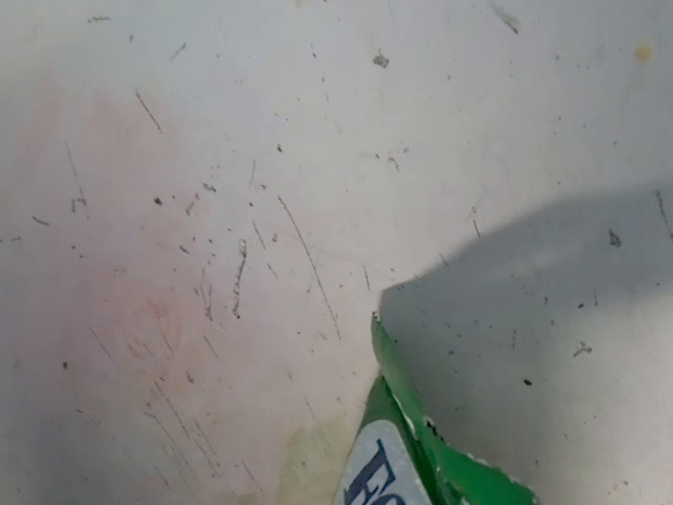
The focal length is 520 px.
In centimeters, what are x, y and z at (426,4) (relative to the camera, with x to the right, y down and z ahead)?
(2.9, -6.9, 17.1)

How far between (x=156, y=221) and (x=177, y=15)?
0.229 feet

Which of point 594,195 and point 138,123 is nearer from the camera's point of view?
point 594,195

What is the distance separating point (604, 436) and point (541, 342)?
0.033 meters

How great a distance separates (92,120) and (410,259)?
0.150 metres

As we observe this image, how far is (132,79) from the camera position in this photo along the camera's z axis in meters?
0.244

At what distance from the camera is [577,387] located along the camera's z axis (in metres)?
0.143

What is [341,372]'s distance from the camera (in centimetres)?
19.2

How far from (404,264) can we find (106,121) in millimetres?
141

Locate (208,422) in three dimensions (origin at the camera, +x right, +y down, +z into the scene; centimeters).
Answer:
(-5.0, 6.6, 23.1)

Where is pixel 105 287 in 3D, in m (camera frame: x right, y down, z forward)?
(-0.092, 0.017, 0.260)

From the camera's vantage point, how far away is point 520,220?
154 millimetres

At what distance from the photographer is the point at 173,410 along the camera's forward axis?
241 millimetres

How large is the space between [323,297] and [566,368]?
0.293 feet

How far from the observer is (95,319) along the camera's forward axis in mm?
265

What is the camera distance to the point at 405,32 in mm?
175

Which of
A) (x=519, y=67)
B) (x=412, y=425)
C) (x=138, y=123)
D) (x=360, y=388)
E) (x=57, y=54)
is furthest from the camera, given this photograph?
(x=57, y=54)

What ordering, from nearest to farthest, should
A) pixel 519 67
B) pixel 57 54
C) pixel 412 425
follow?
pixel 412 425
pixel 519 67
pixel 57 54

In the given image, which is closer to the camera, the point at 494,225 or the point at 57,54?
the point at 494,225

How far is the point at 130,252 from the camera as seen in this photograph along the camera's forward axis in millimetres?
250

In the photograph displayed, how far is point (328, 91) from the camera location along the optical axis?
0.631 feet

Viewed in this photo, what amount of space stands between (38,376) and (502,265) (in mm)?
234

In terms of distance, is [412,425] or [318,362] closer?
[412,425]
